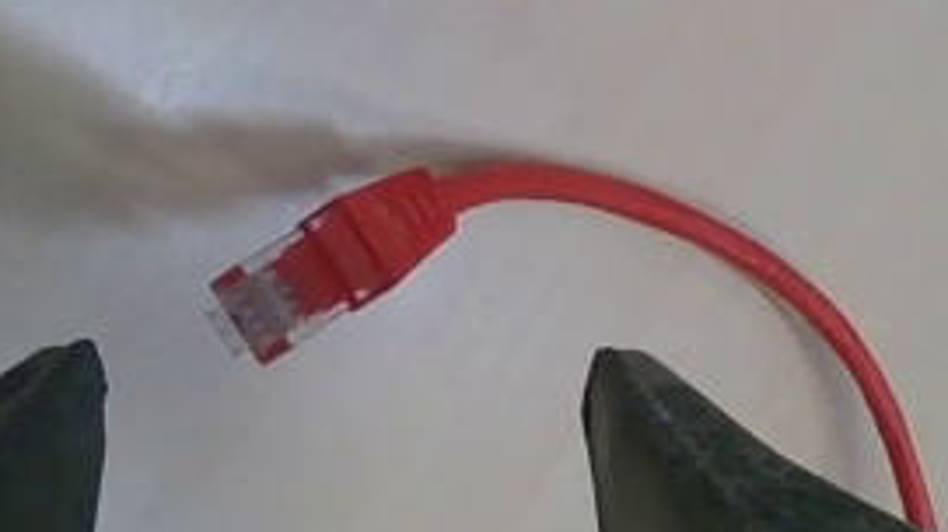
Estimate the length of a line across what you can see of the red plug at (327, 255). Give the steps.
Actual size ≈ 1.2 cm
Edges: (306, 223), (362, 307)
Size in the image = √((362 - 306)² + (307 - 223)²) = 101 px
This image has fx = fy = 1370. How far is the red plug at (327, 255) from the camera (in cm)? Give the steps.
Distance from the camera = focal length · actual size / size in the image = 1370 · 1.2 / 101 = 16.3 cm
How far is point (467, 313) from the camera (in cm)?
21.6
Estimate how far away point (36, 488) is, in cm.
12.2
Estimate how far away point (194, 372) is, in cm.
18.8
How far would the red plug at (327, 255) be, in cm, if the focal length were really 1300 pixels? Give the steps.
Distance from the camera = focal length · actual size / size in the image = 1300 · 1.2 / 101 = 15.4 cm
